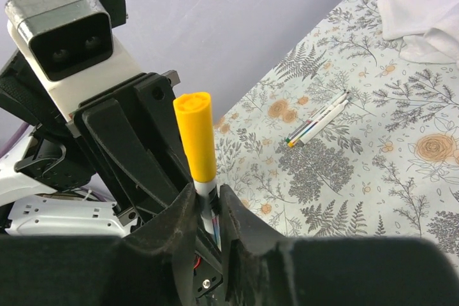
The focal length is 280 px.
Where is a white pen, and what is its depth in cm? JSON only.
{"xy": [339, 108], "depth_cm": 45.8}
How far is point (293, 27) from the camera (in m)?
0.646
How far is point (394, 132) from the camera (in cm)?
38.6
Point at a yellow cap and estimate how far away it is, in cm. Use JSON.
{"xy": [190, 104], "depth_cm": 8.6}
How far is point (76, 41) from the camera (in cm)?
14.4
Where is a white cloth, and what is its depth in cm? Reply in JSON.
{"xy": [435, 23], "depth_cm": 35.5}
